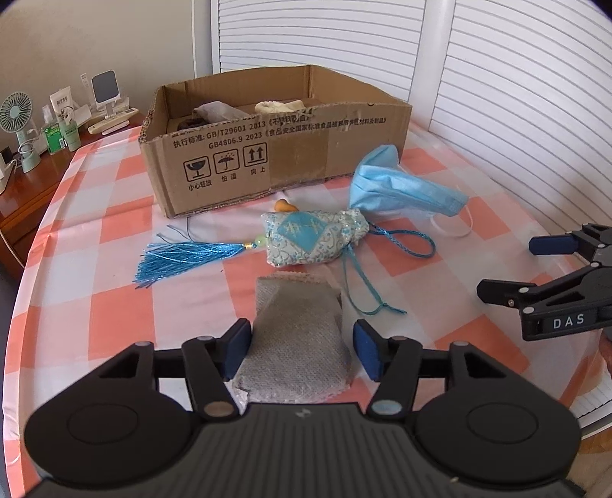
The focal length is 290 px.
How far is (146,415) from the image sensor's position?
0.050 meters

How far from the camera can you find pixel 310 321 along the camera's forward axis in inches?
5.24

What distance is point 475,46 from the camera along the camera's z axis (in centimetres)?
28.6

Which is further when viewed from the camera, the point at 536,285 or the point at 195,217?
the point at 195,217

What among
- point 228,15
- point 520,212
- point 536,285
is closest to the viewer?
point 536,285

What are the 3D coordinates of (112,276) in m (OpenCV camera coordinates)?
(-0.147, 0.015, 0.185)

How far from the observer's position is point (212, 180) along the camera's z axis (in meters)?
0.217

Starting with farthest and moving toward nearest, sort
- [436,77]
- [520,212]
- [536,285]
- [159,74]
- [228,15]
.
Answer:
[159,74], [228,15], [436,77], [520,212], [536,285]

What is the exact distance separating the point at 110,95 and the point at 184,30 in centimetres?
41.4

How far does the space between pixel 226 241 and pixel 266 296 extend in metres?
0.082

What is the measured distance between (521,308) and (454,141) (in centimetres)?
37.6

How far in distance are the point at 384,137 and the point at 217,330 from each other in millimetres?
227

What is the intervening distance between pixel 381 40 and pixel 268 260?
19.94 inches

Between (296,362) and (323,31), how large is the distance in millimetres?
653

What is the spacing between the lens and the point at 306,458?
1.73 inches

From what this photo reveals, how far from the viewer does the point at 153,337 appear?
0.513 feet

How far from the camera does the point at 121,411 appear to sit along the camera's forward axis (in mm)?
49

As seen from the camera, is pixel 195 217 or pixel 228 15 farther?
pixel 228 15

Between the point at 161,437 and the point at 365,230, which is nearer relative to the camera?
the point at 161,437

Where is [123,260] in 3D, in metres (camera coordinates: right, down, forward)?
(-0.144, 0.003, 0.196)

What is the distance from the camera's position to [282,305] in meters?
0.142

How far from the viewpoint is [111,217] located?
0.740 ft

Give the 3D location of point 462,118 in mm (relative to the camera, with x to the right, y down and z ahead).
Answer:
(261, -224, 376)
